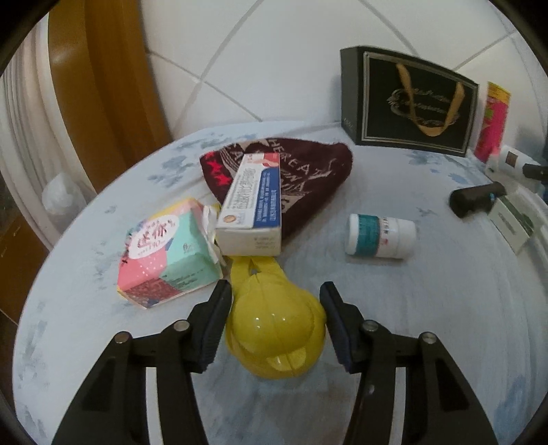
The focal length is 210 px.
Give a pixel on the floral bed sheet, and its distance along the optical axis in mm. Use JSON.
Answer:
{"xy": [427, 291], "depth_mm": 134}

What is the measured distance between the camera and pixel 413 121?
0.881 feet

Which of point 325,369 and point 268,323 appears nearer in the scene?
point 268,323

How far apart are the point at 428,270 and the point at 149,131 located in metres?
0.63

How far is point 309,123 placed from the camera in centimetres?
42.0

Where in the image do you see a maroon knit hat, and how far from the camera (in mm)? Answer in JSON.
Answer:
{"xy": [308, 178], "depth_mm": 202}

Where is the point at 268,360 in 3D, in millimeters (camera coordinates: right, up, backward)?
(-2, -57, -80)

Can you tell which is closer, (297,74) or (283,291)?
(283,291)

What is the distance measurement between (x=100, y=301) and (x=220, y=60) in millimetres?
548

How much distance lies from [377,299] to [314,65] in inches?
18.81

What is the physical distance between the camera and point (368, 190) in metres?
0.23

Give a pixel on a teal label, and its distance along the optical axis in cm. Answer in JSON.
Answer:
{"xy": [380, 236], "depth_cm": 14.8}

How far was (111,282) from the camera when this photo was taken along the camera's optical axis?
176 millimetres

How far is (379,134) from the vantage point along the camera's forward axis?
0.997 feet

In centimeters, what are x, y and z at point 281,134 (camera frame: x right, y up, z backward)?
(1.5, 19.2, -38.4)

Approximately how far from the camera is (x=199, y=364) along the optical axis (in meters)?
0.06

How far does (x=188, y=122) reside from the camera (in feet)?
1.72

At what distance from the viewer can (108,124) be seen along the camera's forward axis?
40.3cm

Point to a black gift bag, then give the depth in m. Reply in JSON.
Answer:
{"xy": [409, 102], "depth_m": 0.247}

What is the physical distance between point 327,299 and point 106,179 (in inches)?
30.63

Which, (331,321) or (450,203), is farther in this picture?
(450,203)

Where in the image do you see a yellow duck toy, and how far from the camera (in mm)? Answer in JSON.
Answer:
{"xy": [275, 328], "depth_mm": 80}
